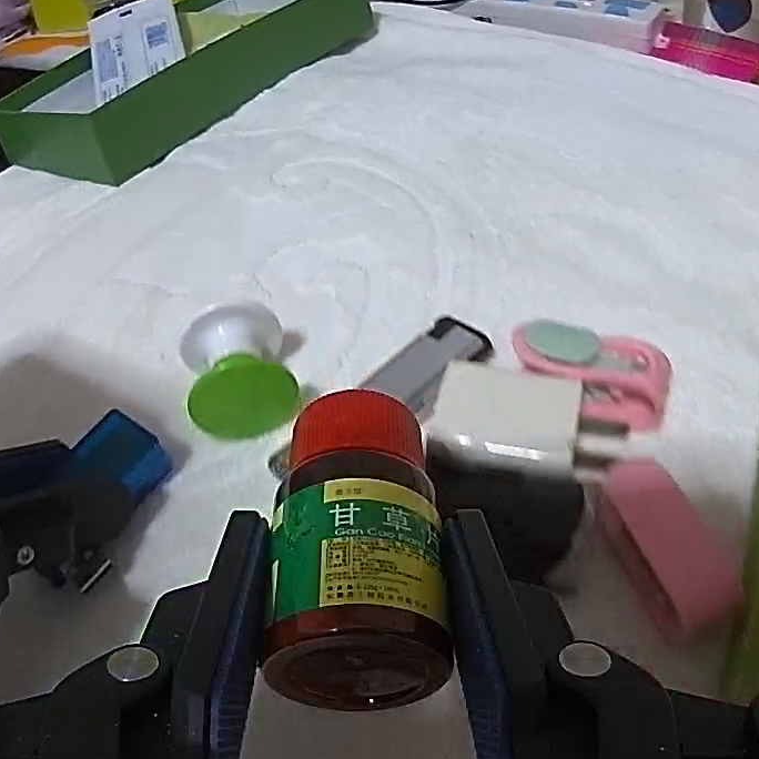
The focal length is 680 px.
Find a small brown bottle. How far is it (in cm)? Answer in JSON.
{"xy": [355, 615], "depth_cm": 9.2}
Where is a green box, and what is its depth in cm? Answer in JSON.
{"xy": [244, 39], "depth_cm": 36.0}
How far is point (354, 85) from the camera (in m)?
0.375
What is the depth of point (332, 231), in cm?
27.8
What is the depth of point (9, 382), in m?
0.239
